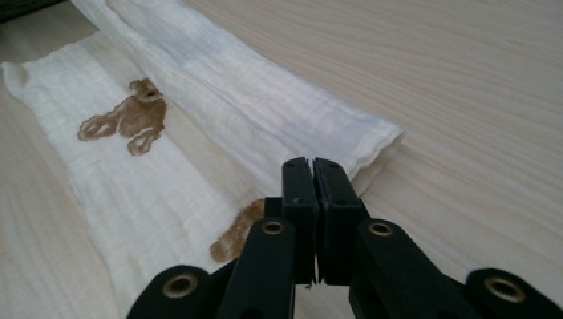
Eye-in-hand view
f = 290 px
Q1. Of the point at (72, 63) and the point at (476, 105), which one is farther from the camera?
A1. The point at (72, 63).

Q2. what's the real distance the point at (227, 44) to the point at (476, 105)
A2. About 19.6 cm.

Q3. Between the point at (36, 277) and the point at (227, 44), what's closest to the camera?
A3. The point at (36, 277).

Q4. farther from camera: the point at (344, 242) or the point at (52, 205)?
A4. The point at (52, 205).

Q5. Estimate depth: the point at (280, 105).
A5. About 19.8 cm.

